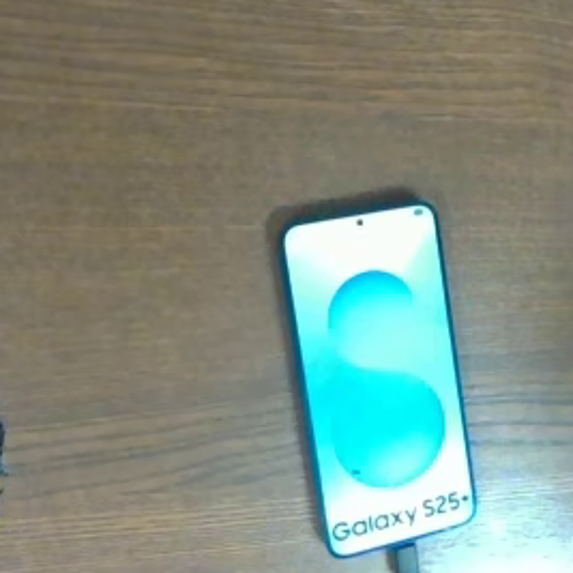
Quick one: depth of the phone at pixel (365, 277)? A rough figure will do.
about 320 millimetres
What would the phone at pixel (365, 277) measure tip to tip? A rough figure will do.
about 157 millimetres
Edge to edge, how wide is the phone at pixel (365, 277)? A rough figure will do.
about 74 millimetres
